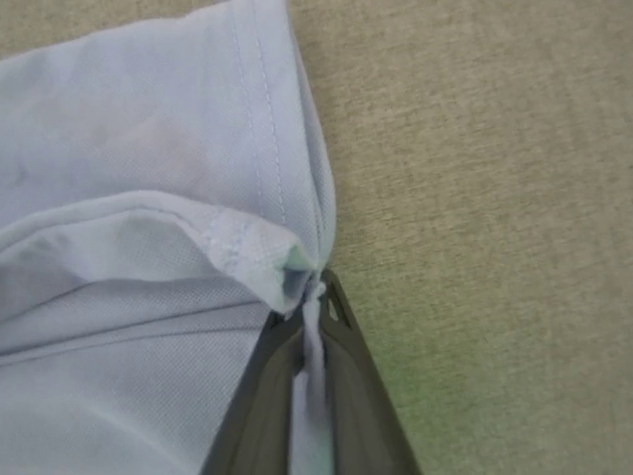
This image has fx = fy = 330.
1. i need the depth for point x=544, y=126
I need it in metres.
0.11 meters
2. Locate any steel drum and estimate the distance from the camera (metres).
I can't see the steel drum here.
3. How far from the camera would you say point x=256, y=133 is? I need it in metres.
0.10 meters
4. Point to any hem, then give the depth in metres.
x=269, y=132, 0.10 meters
